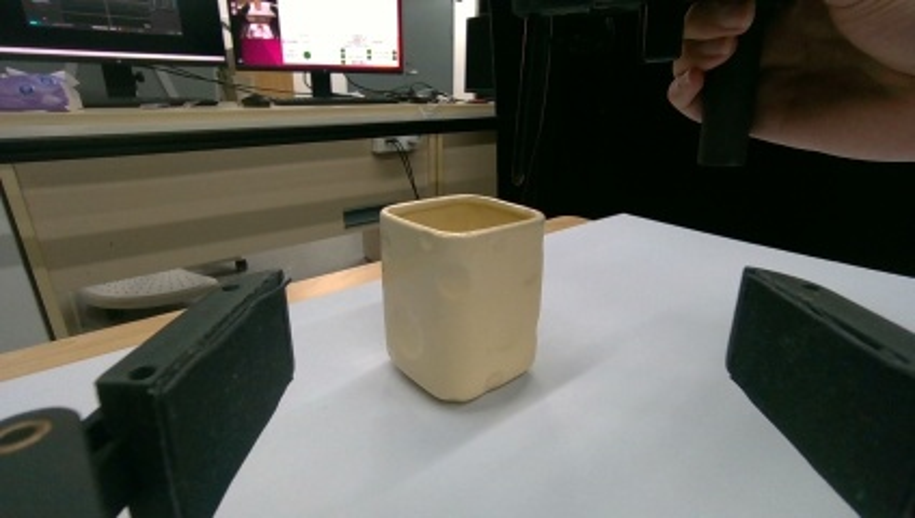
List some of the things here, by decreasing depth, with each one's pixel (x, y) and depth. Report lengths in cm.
- gray stool: [169, 288]; 165.0 cm
- computer monitor: [320, 39]; 164.7 cm
- white power outlet: [402, 143]; 157.5 cm
- computer monitor: [119, 35]; 135.3 cm
- purple tissue pack: [50, 91]; 104.7 cm
- beige ceramic cup: [462, 273]; 24.7 cm

